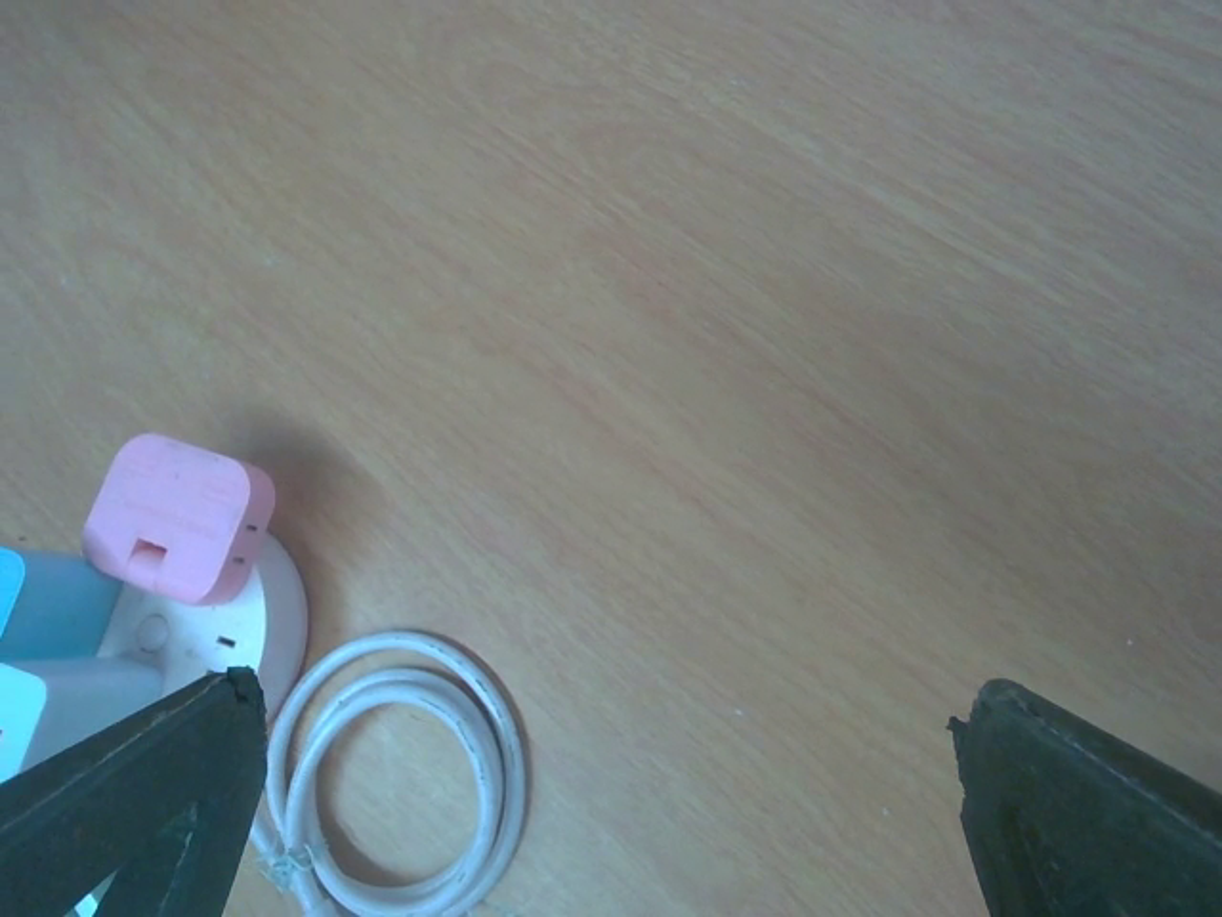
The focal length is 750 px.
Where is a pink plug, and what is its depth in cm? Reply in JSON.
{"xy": [176, 526], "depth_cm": 27.9}
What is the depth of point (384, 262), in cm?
34.2
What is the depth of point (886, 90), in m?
0.315
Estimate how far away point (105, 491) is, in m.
0.288
